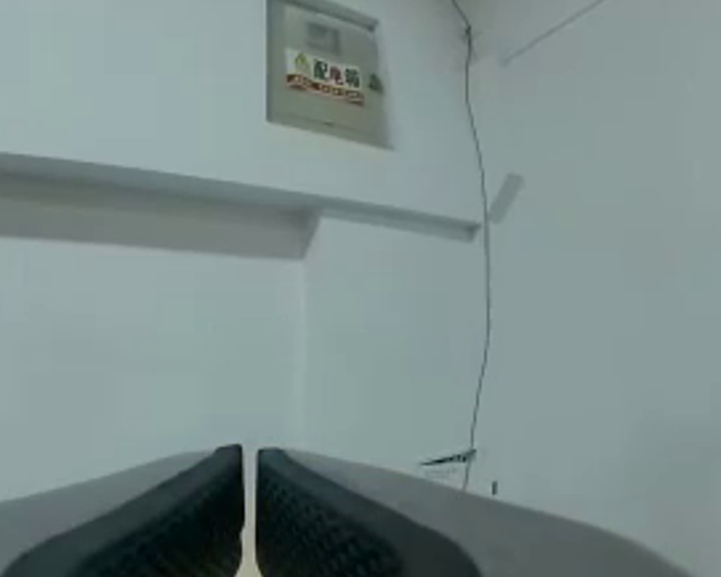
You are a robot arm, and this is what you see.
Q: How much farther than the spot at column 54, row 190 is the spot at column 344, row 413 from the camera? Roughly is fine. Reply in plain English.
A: The front-to-back separation from the spot at column 54, row 190 back to the spot at column 344, row 413 is 0.41 m.
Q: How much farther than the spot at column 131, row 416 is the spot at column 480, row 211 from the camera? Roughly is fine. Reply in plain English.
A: The front-to-back separation from the spot at column 131, row 416 back to the spot at column 480, row 211 is 0.71 m.
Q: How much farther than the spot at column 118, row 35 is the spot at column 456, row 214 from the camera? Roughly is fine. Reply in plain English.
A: The front-to-back separation from the spot at column 118, row 35 back to the spot at column 456, row 214 is 0.71 m.
